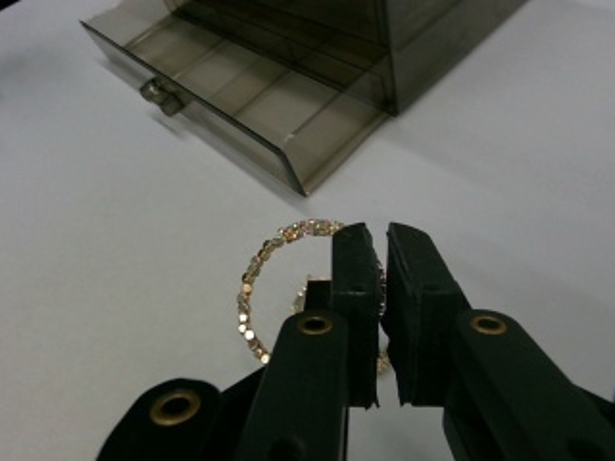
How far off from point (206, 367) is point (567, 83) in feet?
0.680

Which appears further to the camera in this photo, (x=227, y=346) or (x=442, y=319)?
(x=227, y=346)

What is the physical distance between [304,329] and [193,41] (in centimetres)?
29.0

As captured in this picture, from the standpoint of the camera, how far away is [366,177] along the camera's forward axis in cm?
19.1

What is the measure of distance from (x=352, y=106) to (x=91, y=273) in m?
0.143

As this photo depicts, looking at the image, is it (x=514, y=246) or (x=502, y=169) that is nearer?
(x=514, y=246)

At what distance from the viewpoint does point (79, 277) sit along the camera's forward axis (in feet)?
0.663

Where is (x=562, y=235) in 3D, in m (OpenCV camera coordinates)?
(0.096, 0.002, 0.149)

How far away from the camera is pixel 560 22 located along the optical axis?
22.0cm

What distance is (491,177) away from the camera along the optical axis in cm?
17.3

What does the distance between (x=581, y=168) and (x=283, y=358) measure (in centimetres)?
16.1

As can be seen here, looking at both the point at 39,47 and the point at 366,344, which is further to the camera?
the point at 39,47

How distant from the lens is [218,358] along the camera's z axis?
0.159 metres

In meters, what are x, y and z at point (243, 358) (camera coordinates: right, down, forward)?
(-0.023, 0.047, 0.156)

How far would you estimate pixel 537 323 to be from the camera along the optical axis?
0.134 meters

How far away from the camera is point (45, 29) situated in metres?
0.391

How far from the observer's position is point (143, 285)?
0.621ft

